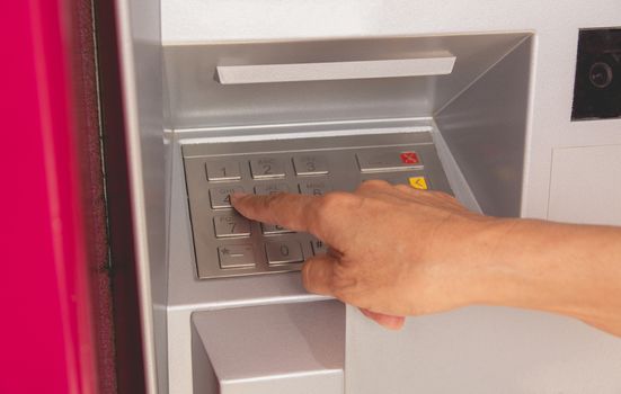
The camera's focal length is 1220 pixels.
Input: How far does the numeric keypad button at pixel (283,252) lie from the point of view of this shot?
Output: It's roughly 76cm from the lens.
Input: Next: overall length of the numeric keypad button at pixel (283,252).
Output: Approximately 2cm.
